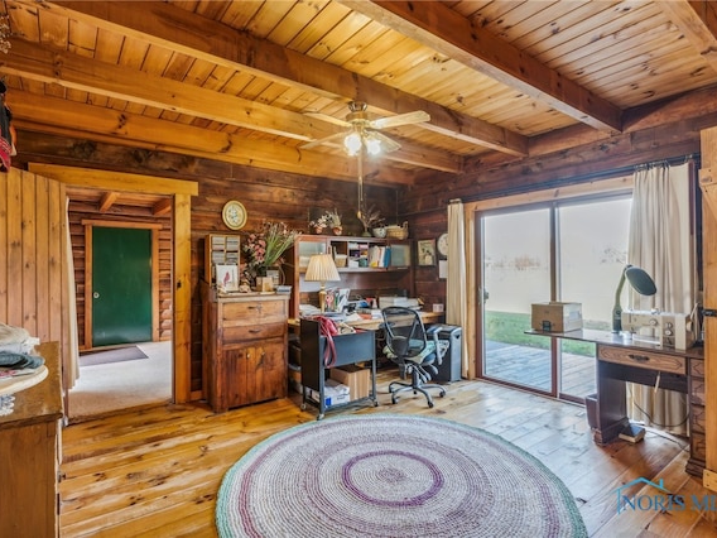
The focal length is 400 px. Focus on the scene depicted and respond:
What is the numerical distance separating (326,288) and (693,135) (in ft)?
11.7

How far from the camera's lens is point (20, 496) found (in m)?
0.98

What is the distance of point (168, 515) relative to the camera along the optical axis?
208 centimetres

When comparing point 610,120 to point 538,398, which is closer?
point 610,120

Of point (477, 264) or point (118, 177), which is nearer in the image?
point (118, 177)

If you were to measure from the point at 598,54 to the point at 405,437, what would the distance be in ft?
9.21

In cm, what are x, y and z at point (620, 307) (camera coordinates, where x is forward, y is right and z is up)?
(315, 204, -30)

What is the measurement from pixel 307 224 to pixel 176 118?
5.72 ft

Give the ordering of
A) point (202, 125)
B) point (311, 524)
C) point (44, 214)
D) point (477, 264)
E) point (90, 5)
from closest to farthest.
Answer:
point (90, 5), point (311, 524), point (44, 214), point (202, 125), point (477, 264)

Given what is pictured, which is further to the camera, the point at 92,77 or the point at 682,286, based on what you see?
the point at 682,286

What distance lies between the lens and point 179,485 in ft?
7.75

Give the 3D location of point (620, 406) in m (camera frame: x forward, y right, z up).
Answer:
(3.12, 2.02, -1.06)

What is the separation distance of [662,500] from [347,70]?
3.12m

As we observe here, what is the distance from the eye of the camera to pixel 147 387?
4.35 m

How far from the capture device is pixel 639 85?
281 centimetres

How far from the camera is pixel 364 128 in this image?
103 inches

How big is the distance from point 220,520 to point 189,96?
2.62 meters

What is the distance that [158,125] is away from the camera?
3.35m

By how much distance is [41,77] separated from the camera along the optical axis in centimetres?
219

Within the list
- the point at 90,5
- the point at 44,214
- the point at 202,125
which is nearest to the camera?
the point at 90,5

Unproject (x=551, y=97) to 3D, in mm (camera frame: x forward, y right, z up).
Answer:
(2541, 1216, 1083)

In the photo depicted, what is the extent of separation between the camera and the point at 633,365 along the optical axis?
2752 mm

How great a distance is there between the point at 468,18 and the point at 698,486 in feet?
9.70
